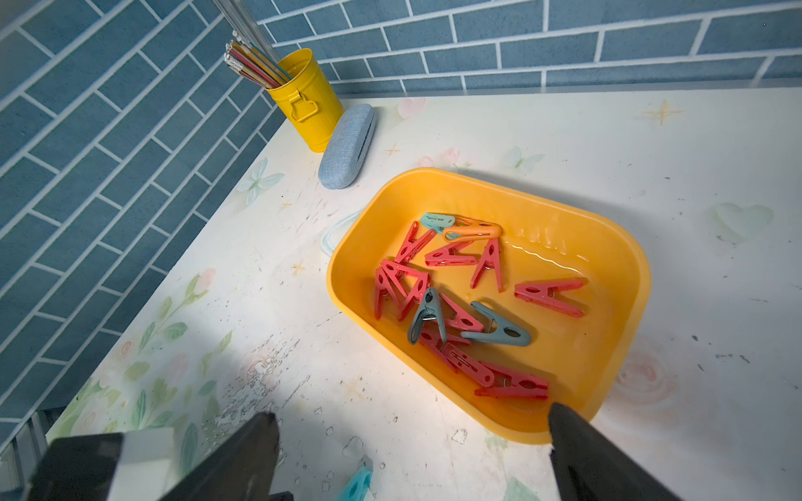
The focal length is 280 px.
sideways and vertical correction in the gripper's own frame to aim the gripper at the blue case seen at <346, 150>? Left by 0.091 meters and up by 0.036 meters
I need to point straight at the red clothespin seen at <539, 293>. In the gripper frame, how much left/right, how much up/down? Right by 0.121 meters and down by 0.052 meters
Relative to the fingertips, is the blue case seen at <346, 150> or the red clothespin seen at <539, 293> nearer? The red clothespin
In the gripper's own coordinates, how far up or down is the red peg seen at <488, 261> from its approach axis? Down by 0.044 meters
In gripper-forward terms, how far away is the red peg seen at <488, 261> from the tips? 0.197 meters
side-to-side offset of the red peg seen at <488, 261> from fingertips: Right by 0.085 meters
